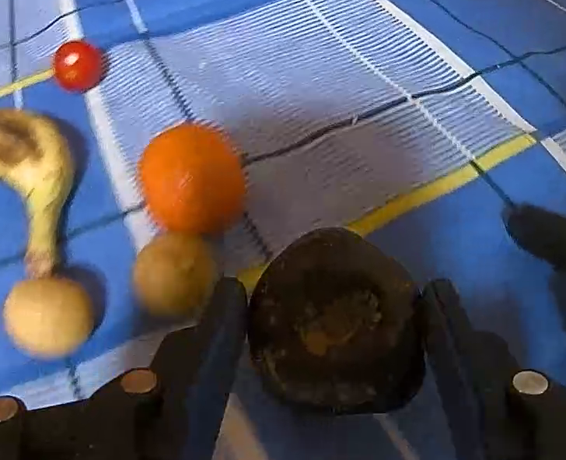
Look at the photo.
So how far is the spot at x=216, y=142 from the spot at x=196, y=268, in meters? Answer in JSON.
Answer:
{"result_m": 0.041}
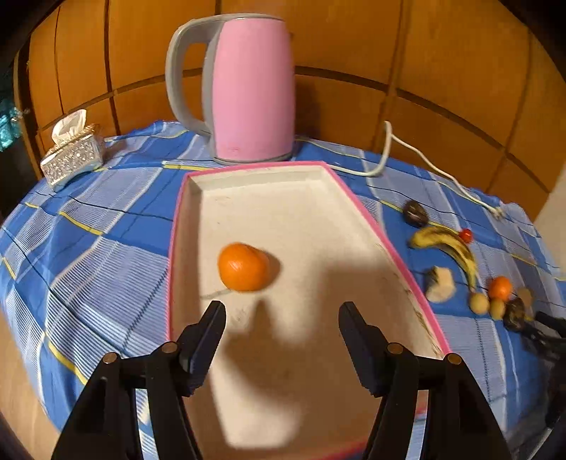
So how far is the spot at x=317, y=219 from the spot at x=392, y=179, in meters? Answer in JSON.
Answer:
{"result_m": 0.212}
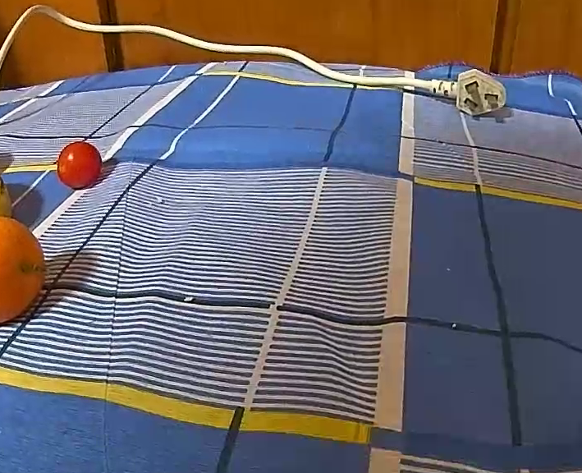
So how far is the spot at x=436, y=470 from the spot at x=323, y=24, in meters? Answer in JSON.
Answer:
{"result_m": 0.423}
